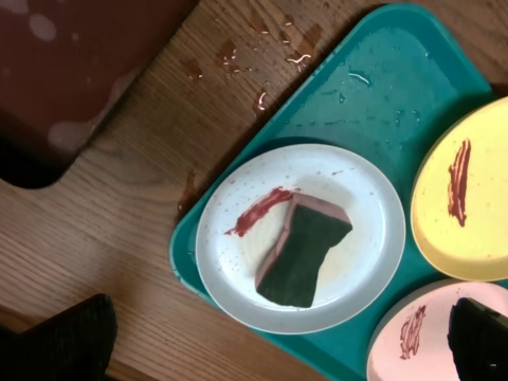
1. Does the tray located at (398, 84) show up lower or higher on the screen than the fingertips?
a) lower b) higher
b
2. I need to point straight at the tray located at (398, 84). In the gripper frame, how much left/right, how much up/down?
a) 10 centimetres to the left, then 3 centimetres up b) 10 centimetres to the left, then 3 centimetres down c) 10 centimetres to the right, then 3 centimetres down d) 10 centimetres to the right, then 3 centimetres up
d
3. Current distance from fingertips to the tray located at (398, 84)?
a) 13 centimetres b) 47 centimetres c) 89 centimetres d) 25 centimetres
d
